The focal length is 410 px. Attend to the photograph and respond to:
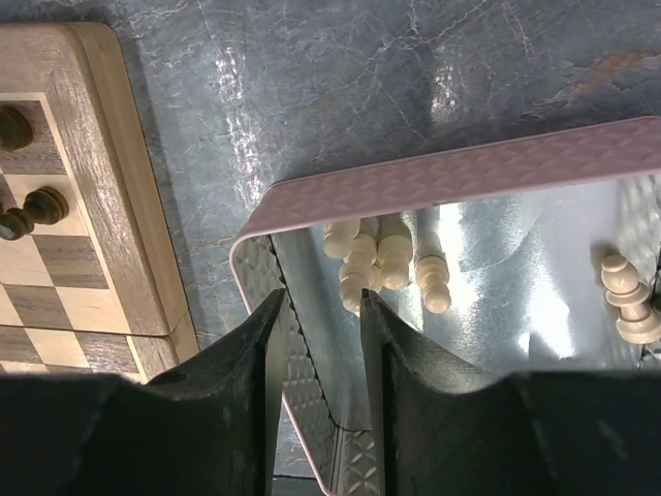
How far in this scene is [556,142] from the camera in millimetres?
147

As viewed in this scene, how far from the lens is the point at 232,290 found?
0.222 meters

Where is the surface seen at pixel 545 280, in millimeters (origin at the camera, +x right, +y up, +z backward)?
(103, -15, -189)

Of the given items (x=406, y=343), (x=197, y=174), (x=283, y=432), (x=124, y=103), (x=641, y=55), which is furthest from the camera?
(x=283, y=432)

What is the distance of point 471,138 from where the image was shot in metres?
0.165

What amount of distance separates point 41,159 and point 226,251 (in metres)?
0.088

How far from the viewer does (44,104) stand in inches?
6.11

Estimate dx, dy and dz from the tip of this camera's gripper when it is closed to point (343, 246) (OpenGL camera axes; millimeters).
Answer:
(8, 19, -14)

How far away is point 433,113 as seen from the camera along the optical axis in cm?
16.1

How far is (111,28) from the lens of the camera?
0.161 m

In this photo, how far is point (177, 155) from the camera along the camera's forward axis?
0.186 m

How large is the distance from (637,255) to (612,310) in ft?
0.102

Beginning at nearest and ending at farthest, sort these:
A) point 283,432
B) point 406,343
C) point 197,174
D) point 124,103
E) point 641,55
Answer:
point 406,343 → point 641,55 → point 124,103 → point 197,174 → point 283,432

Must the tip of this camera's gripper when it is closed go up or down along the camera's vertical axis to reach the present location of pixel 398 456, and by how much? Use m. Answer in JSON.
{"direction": "down", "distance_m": 0.017}

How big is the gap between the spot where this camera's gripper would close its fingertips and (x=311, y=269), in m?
0.056

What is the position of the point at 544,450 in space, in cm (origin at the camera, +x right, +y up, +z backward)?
(1.7, -1.5, -3.1)

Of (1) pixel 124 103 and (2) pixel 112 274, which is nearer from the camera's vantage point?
(1) pixel 124 103

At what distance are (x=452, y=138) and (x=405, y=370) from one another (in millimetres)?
118

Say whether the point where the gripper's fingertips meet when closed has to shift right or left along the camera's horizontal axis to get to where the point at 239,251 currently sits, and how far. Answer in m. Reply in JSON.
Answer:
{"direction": "left", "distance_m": 0.031}

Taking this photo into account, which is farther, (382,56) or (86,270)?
(86,270)

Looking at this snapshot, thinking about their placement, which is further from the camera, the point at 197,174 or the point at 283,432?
the point at 283,432

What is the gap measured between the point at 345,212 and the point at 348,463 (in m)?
0.175

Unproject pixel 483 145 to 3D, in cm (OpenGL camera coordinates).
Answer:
(6.2, 4.2, -16.2)

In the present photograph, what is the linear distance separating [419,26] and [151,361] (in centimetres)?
20.8

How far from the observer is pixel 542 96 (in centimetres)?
15.3

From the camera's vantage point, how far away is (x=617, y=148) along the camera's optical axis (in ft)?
0.426

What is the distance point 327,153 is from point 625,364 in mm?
186
